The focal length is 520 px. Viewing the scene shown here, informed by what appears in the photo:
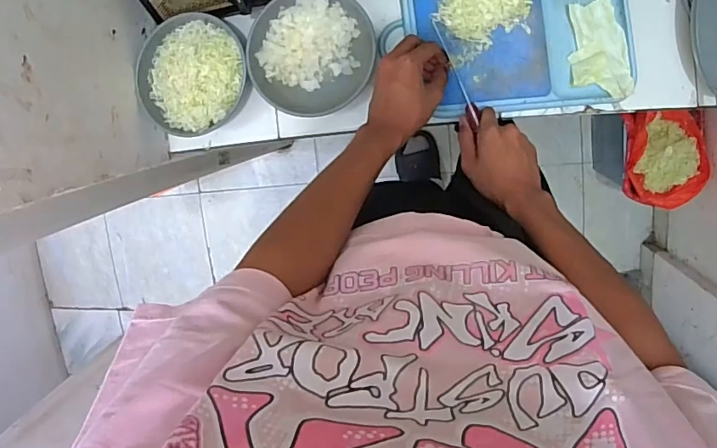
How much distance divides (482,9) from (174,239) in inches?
53.77

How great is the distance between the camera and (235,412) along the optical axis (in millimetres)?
280

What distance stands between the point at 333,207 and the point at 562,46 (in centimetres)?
39.1

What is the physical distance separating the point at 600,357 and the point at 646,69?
1.647ft

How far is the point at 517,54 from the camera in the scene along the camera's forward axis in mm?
632

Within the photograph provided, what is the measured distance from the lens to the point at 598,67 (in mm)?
625

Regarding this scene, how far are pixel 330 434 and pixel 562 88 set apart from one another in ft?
1.812

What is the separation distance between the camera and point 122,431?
0.867 feet

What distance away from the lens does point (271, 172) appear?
62.75 inches

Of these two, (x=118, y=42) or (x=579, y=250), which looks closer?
(x=579, y=250)

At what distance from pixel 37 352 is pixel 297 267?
72.93 inches

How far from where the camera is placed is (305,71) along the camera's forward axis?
2.181 ft

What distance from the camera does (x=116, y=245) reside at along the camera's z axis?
1.746m

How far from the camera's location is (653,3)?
614 millimetres

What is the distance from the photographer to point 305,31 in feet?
2.083

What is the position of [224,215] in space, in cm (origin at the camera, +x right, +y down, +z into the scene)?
(-43.8, -2.5, 167.1)

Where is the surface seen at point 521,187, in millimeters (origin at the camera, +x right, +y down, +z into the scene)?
(185, -41, 572)

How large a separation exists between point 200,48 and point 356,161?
280 millimetres

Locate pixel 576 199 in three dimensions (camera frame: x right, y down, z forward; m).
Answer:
(0.667, -0.072, 1.510)

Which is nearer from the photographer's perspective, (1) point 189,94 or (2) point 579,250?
(2) point 579,250
